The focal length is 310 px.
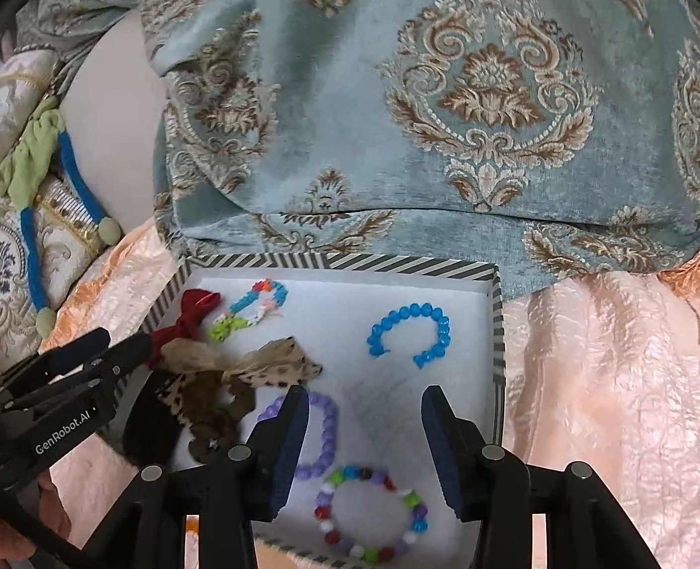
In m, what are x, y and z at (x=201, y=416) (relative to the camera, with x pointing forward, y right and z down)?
(0.187, -0.108, 0.092)

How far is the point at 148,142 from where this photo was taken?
1.426 feet

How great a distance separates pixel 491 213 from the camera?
28.2 cm

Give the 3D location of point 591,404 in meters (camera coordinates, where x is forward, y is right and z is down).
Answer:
(0.160, 0.177, 0.083)

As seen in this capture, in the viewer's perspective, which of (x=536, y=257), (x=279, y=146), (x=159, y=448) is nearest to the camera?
(x=159, y=448)

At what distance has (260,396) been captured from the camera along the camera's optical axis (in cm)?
22.5

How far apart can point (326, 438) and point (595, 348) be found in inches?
8.77

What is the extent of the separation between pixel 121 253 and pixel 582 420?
0.720 metres

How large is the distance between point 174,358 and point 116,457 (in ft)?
0.486

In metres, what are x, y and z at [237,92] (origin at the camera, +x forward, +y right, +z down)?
(0.326, -0.147, -0.255)

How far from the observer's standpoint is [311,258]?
10.93 inches

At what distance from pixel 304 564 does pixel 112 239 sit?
822mm

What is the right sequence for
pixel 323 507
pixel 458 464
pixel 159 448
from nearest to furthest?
pixel 458 464 < pixel 323 507 < pixel 159 448

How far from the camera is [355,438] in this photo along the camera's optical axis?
190 mm

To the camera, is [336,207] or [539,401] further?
[336,207]

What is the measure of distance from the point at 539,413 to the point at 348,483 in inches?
5.23

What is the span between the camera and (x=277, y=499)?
0.061 metres

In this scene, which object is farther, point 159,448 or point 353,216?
point 353,216

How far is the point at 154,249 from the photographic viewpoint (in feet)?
1.426

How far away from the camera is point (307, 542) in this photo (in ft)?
0.468

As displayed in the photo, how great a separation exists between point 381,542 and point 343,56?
1.358ft

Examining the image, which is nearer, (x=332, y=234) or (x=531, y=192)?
(x=531, y=192)

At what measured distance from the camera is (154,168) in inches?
14.71
